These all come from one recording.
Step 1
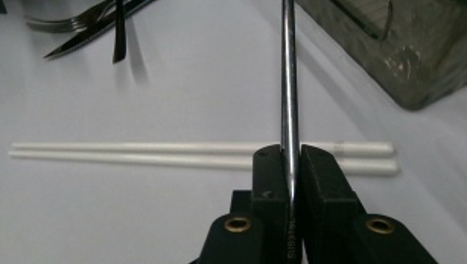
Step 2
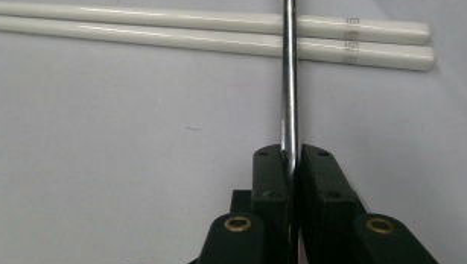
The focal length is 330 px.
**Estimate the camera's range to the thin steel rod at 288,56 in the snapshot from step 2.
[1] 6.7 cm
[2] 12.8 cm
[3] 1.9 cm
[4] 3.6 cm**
[2]

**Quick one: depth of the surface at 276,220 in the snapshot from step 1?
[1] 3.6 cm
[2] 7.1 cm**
[2]

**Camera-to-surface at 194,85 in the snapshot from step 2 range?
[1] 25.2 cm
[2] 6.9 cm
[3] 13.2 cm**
[3]

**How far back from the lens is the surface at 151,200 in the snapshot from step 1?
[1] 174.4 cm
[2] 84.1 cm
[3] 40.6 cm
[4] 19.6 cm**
[4]

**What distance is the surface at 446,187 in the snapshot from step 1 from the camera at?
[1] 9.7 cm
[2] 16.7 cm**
[2]

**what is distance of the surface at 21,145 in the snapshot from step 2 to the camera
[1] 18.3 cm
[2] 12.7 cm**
[2]

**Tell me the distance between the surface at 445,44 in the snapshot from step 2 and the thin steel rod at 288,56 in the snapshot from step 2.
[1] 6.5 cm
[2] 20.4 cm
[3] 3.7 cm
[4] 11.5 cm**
[1]

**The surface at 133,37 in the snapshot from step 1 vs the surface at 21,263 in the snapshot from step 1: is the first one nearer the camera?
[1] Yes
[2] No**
[2]

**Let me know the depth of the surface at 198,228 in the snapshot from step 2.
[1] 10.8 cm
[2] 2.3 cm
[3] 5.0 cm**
[1]

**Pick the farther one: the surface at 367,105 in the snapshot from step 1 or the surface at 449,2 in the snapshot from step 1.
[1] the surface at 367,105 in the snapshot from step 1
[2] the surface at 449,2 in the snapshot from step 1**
[1]

